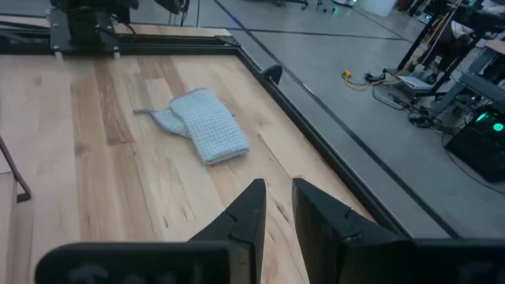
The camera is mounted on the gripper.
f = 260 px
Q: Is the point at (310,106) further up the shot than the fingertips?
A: Yes.
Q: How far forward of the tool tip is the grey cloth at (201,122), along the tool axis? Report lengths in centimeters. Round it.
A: 33 cm forward.
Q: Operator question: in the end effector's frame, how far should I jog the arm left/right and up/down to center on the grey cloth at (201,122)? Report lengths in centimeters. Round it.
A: Go 10 cm left and 7 cm down.
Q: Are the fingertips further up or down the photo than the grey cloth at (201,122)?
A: The fingertips are further down in the photo.
